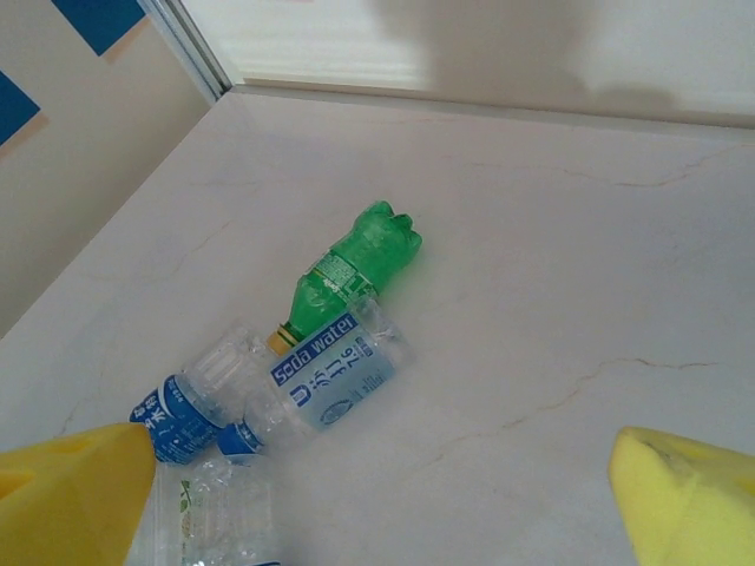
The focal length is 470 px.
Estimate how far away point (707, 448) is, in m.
0.080
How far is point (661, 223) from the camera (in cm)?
38.0
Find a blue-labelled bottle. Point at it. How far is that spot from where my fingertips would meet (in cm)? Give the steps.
Where the fingertips would meet: at (381, 448), depth: about 9.4 cm
Blue-labelled bottle: at (315, 383), depth: about 33.4 cm
Ahead = object depth - fingertip depth = 33.4 - 9.4 = 24.0 cm
Right of the fingertips: about -4.4 cm
Down from the fingertips: about 3.9 cm
Total distance = sqrt(ahead^2 + right^2 + down^2) = sqrt(24.0^2 + (-4.4)^2 + 3.9^2) = 24.7 cm
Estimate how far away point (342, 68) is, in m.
0.621
